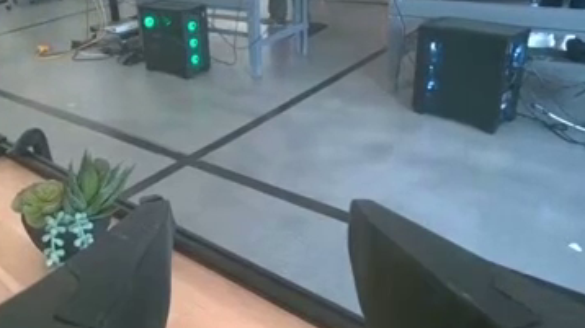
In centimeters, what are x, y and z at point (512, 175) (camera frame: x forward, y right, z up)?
(241.5, 91.3, -4.5)

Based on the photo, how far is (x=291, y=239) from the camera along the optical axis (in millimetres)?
2039

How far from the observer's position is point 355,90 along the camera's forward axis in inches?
132.70

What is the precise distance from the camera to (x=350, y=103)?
3.186 metres

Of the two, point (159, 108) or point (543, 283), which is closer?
point (543, 283)

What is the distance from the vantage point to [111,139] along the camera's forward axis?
2.811 m

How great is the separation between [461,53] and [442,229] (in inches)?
42.68

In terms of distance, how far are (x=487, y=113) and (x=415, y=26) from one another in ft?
2.130

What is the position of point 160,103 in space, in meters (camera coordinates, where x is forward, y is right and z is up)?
(3.264, -0.830, 0.381)

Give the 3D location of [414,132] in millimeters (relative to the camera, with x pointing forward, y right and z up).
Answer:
(2829, 603, 161)

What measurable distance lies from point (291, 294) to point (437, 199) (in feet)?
6.007

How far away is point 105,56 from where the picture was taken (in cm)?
416.0

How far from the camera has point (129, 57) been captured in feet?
13.236

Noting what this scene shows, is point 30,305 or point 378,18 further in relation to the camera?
point 378,18

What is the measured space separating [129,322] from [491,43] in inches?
110.55

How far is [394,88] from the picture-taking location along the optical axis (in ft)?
11.081

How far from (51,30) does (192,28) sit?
2149mm

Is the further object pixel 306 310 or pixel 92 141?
pixel 92 141

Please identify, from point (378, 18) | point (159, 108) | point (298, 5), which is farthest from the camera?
point (378, 18)

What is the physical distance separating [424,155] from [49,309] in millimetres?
2607

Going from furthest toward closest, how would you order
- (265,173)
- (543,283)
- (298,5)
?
(298,5), (265,173), (543,283)

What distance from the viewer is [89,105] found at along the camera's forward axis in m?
3.254

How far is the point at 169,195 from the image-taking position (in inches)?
91.38
